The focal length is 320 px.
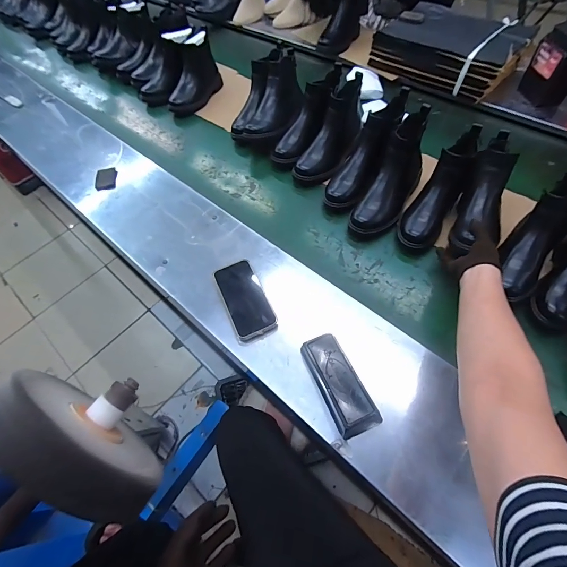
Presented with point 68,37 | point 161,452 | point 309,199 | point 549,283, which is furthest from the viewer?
point 68,37

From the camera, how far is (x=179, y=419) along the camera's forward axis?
1222mm

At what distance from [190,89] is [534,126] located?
102.6 cm

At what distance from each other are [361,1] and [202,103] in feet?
2.64

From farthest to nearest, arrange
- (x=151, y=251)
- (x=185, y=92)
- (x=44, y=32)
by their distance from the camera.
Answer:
(x=44, y=32), (x=185, y=92), (x=151, y=251)

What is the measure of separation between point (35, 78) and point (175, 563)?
1.69m

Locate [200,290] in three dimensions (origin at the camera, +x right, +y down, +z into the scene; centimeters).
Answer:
(-16.5, 1.3, 63.5)

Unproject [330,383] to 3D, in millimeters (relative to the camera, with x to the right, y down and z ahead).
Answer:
(74, 156, 498)

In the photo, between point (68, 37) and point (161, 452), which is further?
point (68, 37)

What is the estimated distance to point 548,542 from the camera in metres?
0.20

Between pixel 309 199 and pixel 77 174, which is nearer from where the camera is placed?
pixel 309 199

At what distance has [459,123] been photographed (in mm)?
951

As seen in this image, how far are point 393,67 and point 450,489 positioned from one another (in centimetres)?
109.2

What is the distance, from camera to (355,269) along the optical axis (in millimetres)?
672

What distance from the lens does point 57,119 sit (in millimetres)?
1238

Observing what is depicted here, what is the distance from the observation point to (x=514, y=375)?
34.8 centimetres

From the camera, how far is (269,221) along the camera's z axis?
30.24 inches

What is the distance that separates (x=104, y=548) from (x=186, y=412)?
1.944ft

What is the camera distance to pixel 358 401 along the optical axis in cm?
47.7

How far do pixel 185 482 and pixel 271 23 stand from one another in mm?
1692

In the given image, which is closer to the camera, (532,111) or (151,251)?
(151,251)

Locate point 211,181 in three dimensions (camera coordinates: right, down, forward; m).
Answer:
(-0.195, -0.274, 0.854)

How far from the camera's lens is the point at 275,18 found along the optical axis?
4.242 ft
